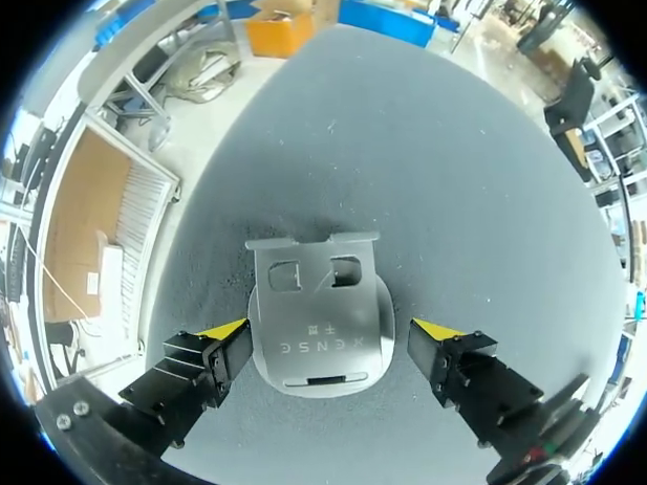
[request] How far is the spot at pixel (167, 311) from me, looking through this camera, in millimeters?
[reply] 118
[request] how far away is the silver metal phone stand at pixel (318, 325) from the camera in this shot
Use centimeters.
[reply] 10.1
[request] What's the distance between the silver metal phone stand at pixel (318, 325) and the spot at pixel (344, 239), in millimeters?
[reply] 43
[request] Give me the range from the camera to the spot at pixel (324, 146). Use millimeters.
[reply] 137
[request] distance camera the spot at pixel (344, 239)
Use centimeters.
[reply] 10.4
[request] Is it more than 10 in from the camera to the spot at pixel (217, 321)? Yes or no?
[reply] No
